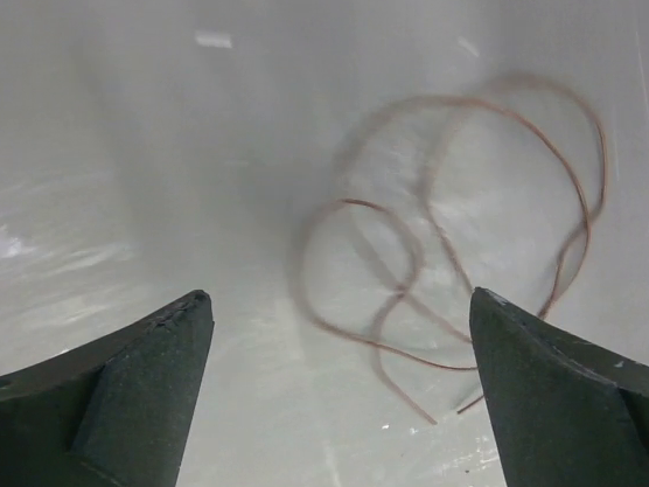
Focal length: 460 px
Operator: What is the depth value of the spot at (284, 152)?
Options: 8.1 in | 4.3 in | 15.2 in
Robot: 8.1 in
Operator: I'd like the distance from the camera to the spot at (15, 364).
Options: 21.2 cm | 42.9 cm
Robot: 21.2 cm
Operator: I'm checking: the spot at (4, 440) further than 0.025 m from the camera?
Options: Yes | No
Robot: Yes
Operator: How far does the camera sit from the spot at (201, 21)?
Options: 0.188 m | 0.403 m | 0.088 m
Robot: 0.188 m
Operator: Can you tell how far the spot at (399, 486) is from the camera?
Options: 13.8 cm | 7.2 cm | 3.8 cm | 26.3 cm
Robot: 26.3 cm
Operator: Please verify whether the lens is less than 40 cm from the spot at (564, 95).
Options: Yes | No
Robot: Yes
